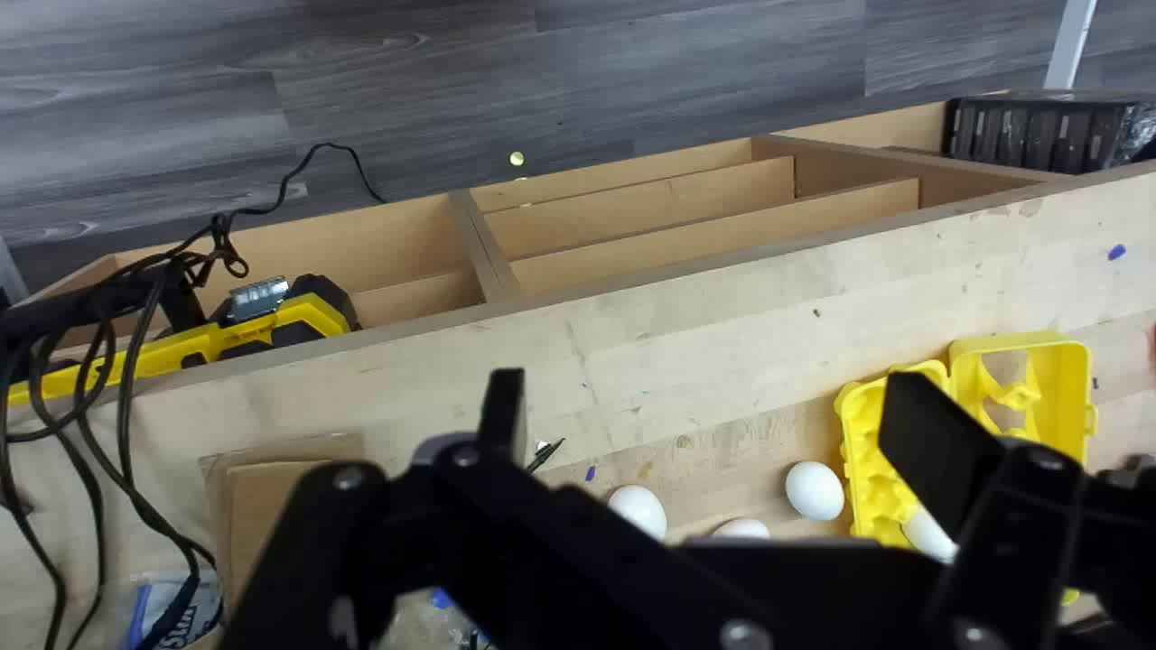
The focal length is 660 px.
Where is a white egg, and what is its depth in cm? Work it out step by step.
Pixel: (813, 481)
Edges: (786, 491), (843, 491)
Apparent span = 843 - 786 = 57 px
True span ≈ 4.9 cm
Depth = focal length * true span / apparent span = 660 * 4.9 / 57 = 56.7 cm
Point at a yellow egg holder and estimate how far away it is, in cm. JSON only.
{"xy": [1049, 394], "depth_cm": 57.9}
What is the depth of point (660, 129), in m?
1.412
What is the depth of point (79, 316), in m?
0.472
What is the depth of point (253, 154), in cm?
123.1
